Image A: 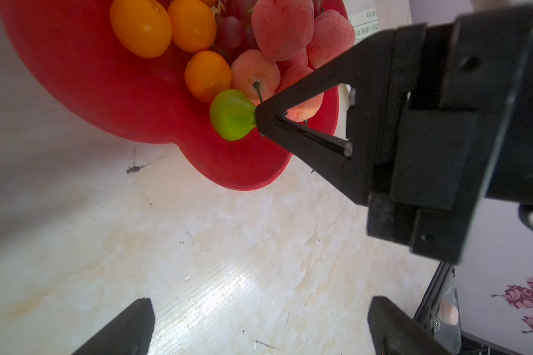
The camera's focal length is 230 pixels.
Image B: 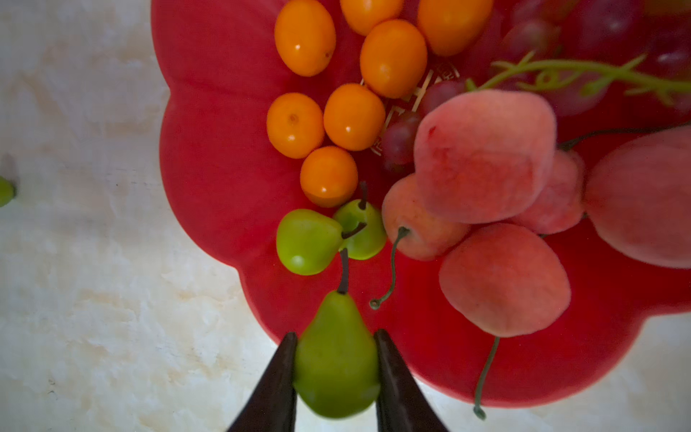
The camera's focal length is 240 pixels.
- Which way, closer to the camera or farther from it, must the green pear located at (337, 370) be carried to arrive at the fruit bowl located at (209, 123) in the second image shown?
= farther
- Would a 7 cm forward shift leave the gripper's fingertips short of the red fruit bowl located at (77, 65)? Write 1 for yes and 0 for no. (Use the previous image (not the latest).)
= 0
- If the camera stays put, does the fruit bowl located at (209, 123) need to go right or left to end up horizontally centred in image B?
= right
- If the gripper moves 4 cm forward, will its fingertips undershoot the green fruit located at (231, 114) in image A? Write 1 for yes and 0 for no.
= 1
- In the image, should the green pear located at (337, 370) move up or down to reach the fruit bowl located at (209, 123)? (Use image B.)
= up
